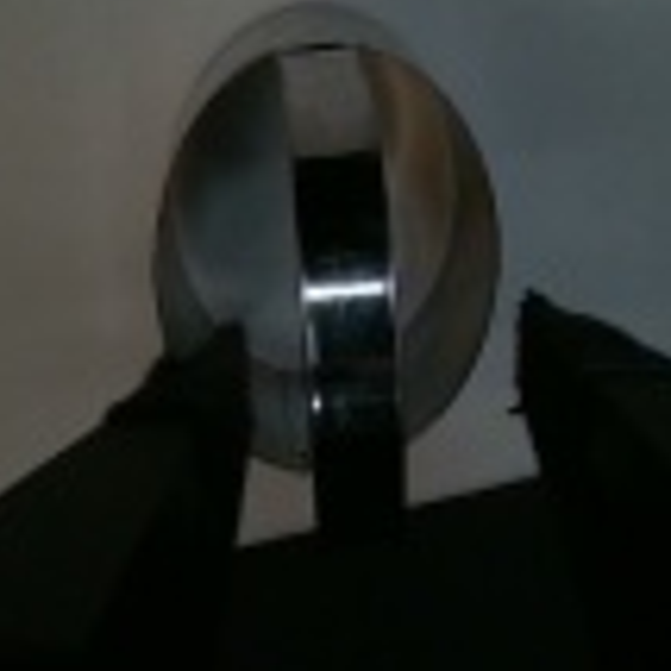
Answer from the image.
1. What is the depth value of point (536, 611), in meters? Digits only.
0.222
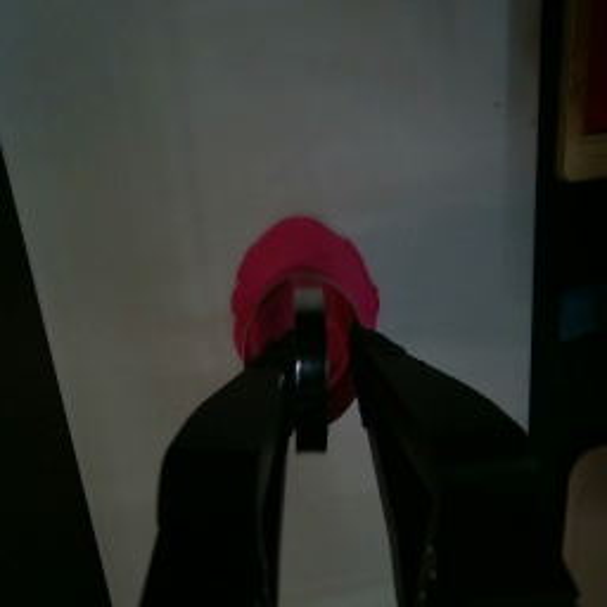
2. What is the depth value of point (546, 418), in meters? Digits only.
0.240
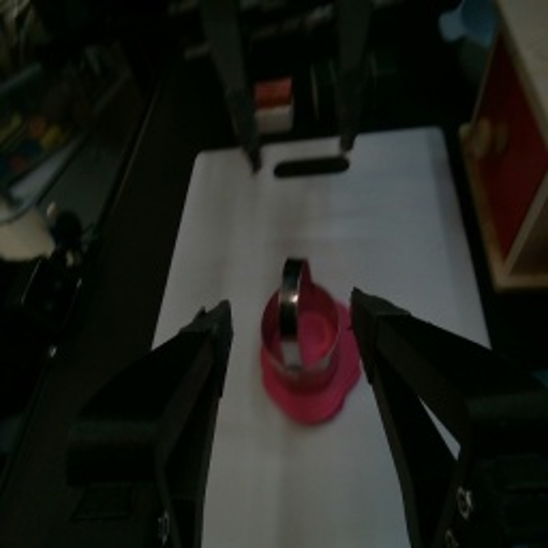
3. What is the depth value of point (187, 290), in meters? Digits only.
0.324
